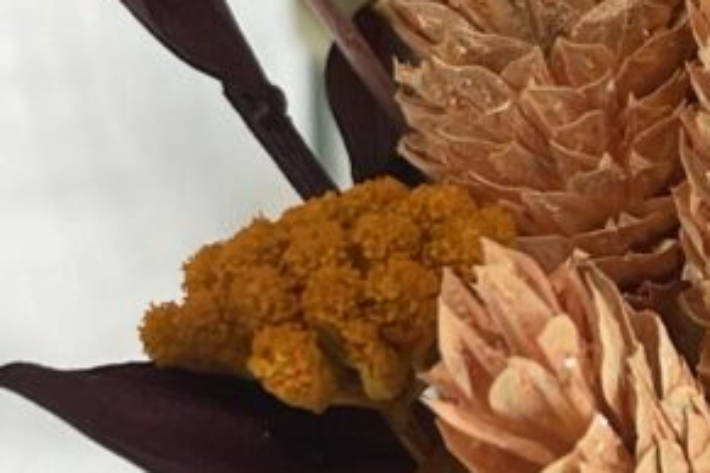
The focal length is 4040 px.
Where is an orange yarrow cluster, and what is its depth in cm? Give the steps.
Pixel: (328, 296)
Endpoints: (147, 354), (508, 227)
Apparent span = √((508 - 147)² + (354 - 227)²) = 383 px
Physical span ≈ 2.0 cm
Distance = focal length × physical span / apparent span = 4040 × 2.0 / 383 = 21.1 cm
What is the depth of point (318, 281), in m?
0.208
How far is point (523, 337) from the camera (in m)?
0.198
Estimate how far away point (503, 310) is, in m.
0.198
